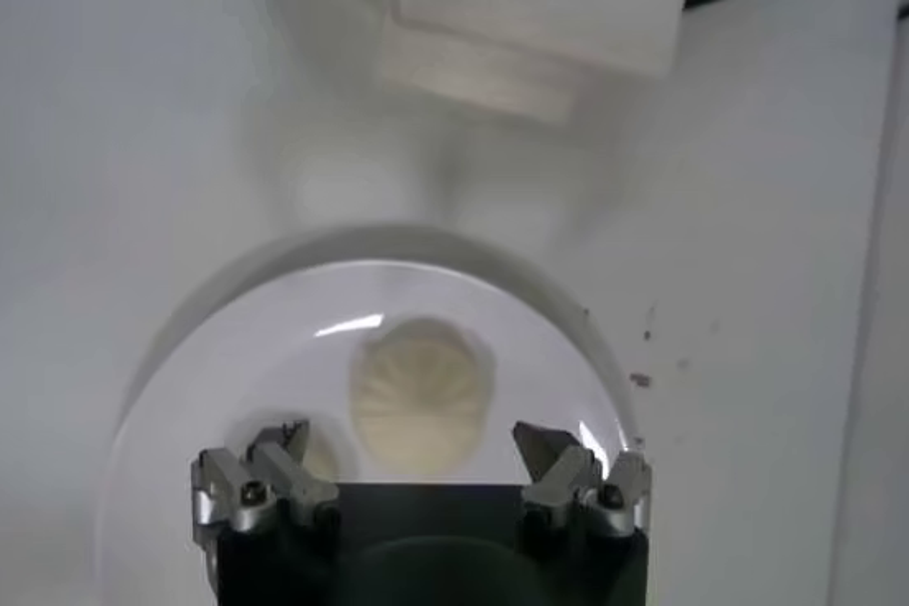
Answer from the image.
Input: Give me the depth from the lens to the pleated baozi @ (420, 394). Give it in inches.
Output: Somewhere near 12.8 inches.
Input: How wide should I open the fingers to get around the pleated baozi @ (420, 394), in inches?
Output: I'd put it at 3.5 inches.
